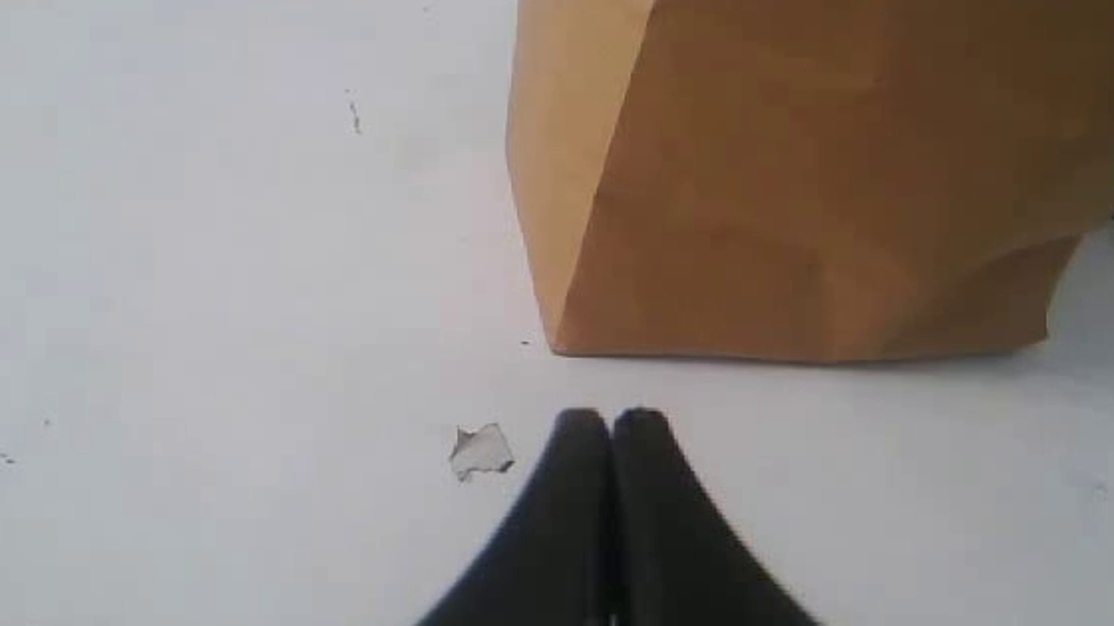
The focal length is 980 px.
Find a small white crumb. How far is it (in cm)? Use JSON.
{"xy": [482, 450], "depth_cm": 33.3}
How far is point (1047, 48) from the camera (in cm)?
31.2
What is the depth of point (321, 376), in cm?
35.0
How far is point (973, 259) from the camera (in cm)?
36.6
